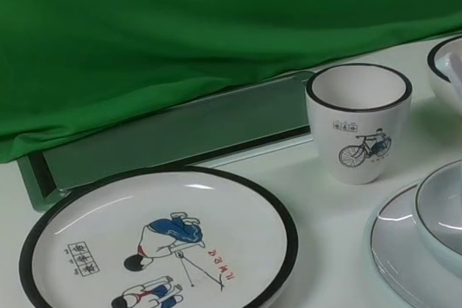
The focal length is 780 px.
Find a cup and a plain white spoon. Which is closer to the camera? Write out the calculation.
Cup: at (359, 91), depth ≈ 59.6 cm
Plain white spoon: at (451, 66), depth ≈ 47.3 cm
Comparison: 47.3 < 59.6
Closer: plain white spoon
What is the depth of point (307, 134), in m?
0.674
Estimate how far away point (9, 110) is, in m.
0.683
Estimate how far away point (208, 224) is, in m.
0.567
